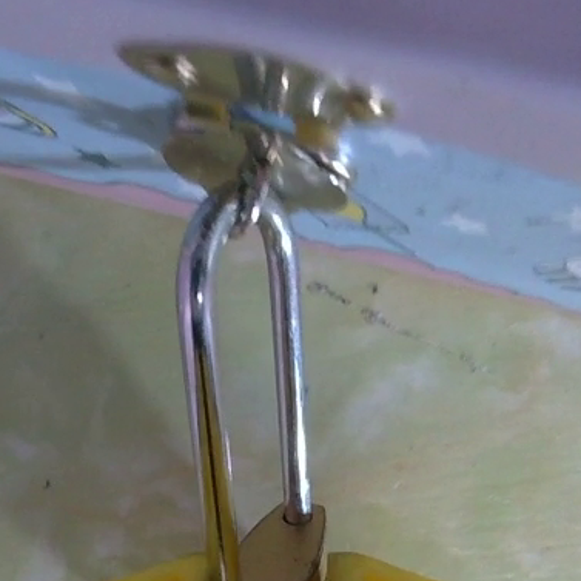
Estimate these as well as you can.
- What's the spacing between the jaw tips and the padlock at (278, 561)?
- about 0.8 cm
